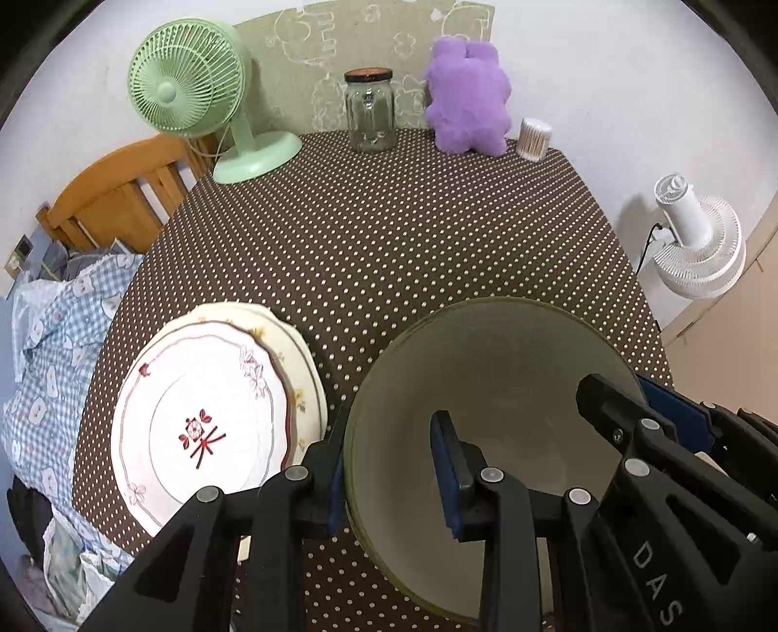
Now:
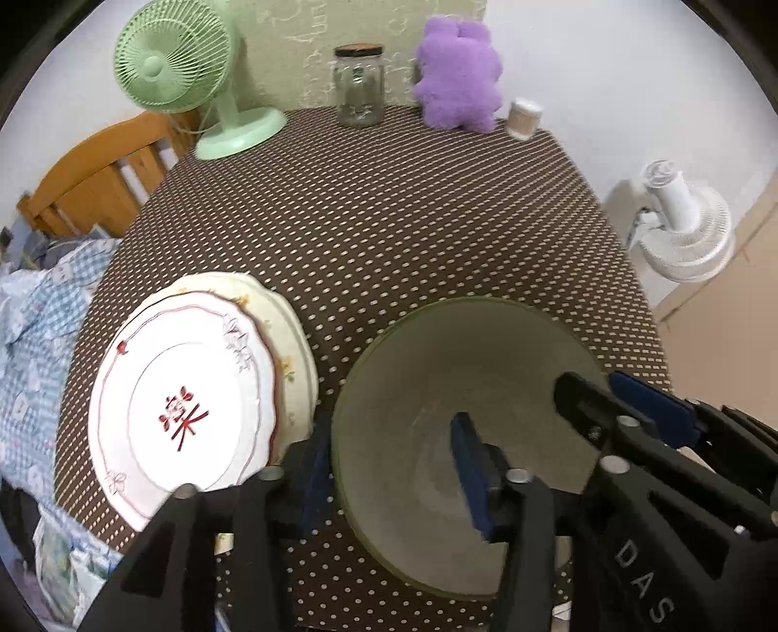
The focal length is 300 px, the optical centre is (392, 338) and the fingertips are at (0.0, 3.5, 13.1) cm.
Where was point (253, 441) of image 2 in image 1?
[266, 464]
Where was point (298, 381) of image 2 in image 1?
[309, 409]
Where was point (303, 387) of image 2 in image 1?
[314, 415]
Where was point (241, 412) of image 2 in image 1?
[256, 436]
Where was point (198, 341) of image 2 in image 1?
[216, 368]
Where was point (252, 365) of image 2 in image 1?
[267, 393]
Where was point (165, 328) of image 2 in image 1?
[186, 354]
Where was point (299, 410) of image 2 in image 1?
[310, 436]
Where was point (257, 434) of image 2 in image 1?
[270, 457]
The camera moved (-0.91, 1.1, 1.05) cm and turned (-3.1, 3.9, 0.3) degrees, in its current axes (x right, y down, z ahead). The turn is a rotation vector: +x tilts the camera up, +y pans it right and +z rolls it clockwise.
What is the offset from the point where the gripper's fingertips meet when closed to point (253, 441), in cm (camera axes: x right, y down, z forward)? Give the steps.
Same point in image 1: (266, 464)
Lens distortion: too large to triangulate
Depth ~ 14.4 cm
Right of the camera ~ -7.6 cm
Down from the camera ~ 5.7 cm
From the fingertips = (right, down, depth) - fingertips = (-7.6, 5.7, 14.4) - (0.0, 3.5, 13.1) = (-7.6, 2.2, 1.3) cm
Between the fingers? no
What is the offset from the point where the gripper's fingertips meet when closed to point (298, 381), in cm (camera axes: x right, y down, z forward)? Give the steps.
Same point in image 1: (309, 409)
Lens distortion: too large to triangulate
Depth ~ 16.8 cm
Right of the camera ~ -5.5 cm
Down from the camera ~ 2.5 cm
From the fingertips = (right, down, depth) - fingertips = (-5.5, 2.5, 16.8) - (0.0, 3.5, 13.1) = (-5.5, -1.0, 3.7) cm
Between the fingers? no
